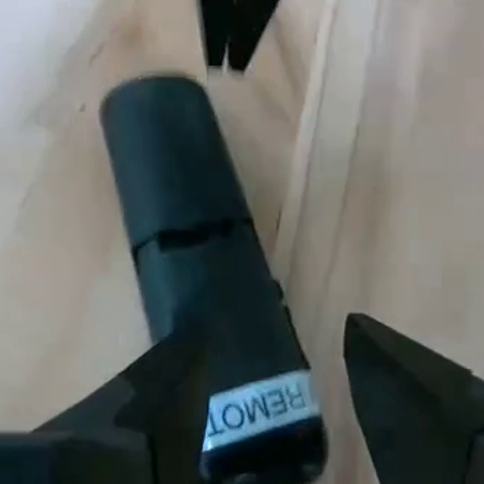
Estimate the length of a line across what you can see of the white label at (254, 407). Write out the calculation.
True span ≈ 1.0 cm
Edge pixels: (247, 385), (262, 431)
Span in pixels = √((262 - 247)² + (431 - 385)²) = 48 px
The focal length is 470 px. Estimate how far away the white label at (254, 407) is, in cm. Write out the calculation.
Distance = focal length · true span / span in pixels = 470 · 1.0 / 48 = 9.8 cm
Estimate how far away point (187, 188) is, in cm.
13.3
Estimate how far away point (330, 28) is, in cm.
22.2
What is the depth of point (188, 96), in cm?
15.1
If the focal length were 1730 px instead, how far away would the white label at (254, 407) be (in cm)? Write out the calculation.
Distance = focal length · true span / span in pixels = 1730 · 1.0 / 48 = 36.0 cm
